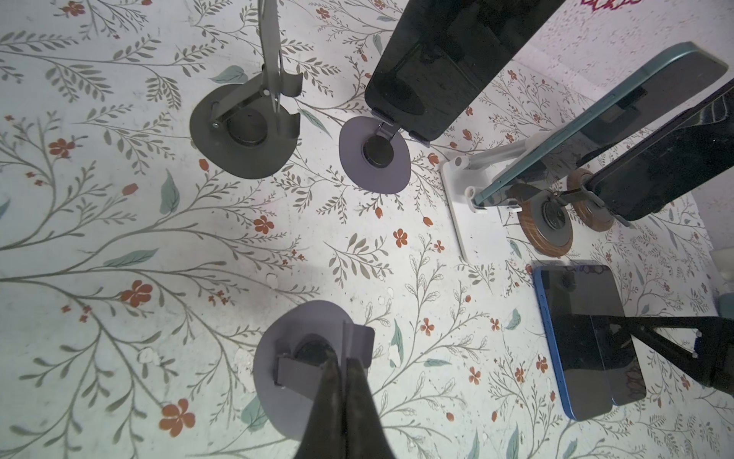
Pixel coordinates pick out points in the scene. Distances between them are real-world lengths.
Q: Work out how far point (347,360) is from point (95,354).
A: 16.4cm
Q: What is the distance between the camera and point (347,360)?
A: 8.5cm
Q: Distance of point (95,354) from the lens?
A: 15.1cm
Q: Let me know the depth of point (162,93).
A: 20.6cm
